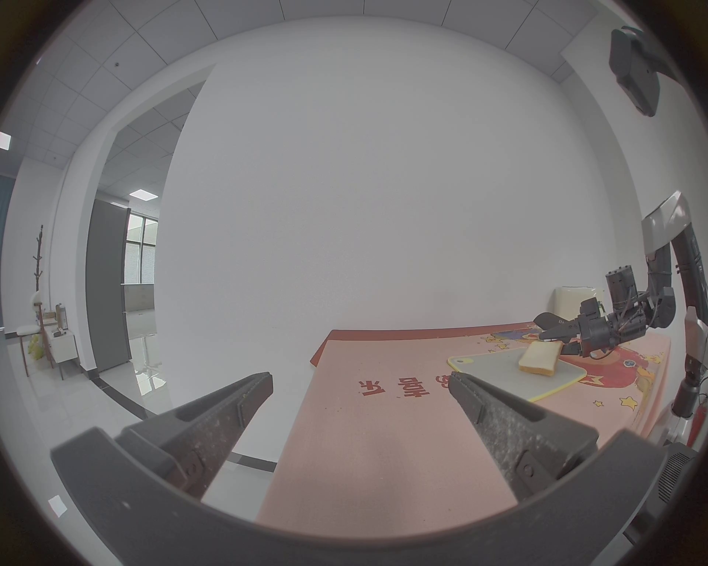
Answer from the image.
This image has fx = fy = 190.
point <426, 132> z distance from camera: 24.9 in
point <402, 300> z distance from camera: 25.5 in
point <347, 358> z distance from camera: 15.2 in
